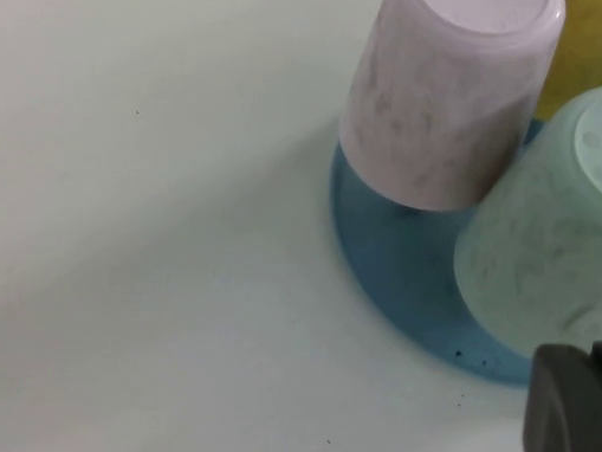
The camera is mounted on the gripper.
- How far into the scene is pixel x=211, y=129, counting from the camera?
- Approximately 0.402 m
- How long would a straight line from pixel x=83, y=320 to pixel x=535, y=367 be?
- Approximately 0.275 m
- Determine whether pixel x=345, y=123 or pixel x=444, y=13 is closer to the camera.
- Pixel x=444, y=13
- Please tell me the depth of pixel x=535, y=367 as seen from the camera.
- Approximately 0.111 m
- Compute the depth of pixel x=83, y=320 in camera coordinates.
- Approximately 0.346 m
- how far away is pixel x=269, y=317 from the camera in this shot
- Approximately 0.348 m
